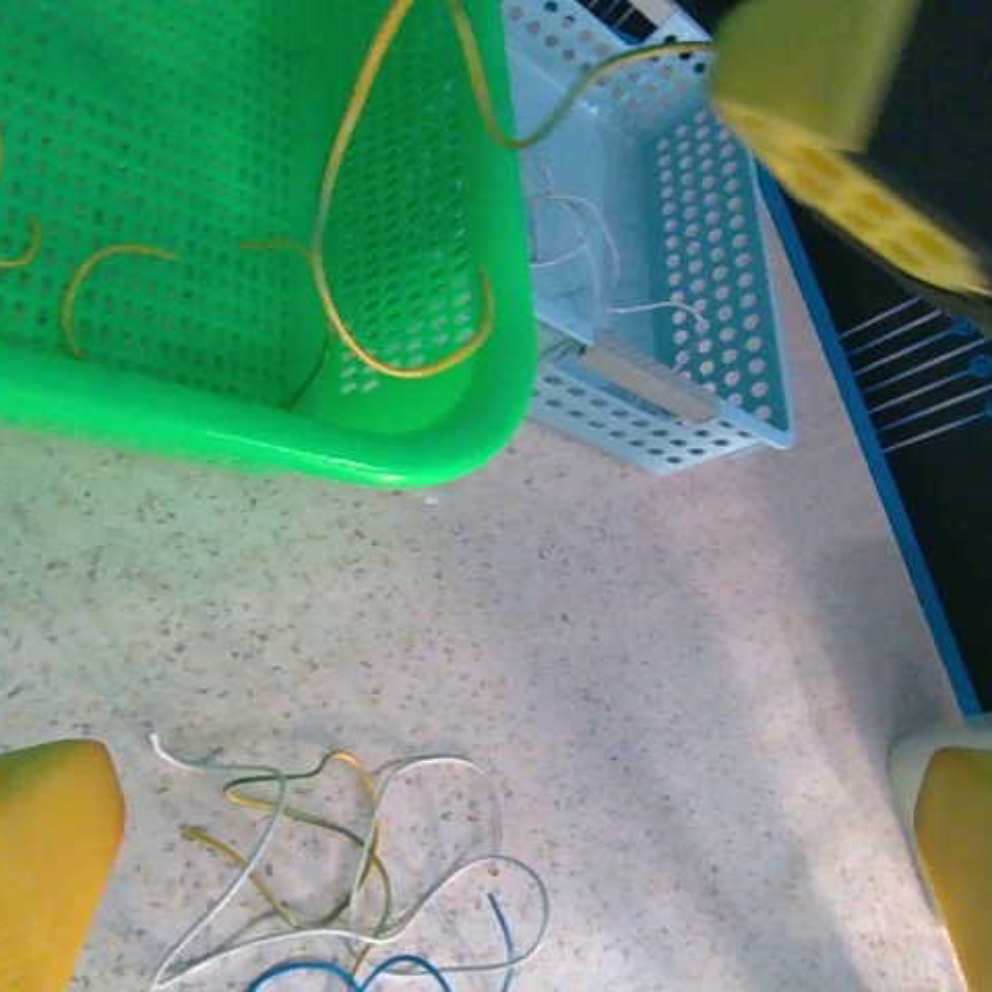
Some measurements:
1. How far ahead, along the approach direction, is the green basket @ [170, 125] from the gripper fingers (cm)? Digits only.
28.4
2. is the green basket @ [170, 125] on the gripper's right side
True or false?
False
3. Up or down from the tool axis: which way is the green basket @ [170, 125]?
up
